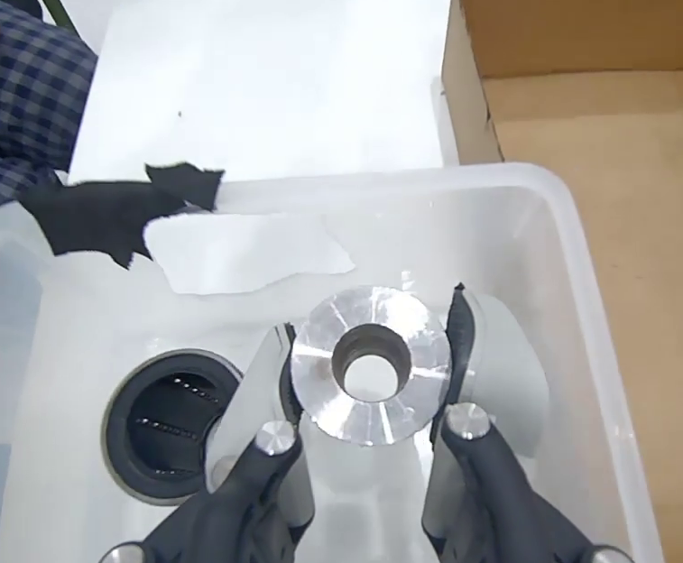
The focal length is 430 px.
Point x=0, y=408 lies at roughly 6 in from the camera.
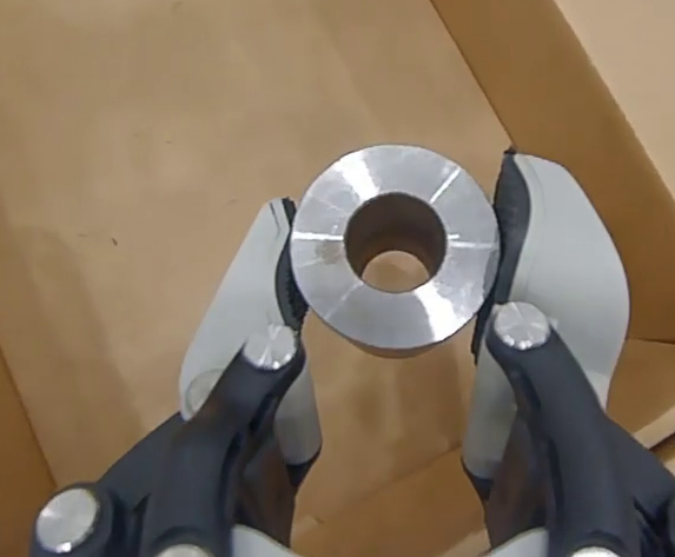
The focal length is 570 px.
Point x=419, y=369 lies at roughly 8 in from the camera.
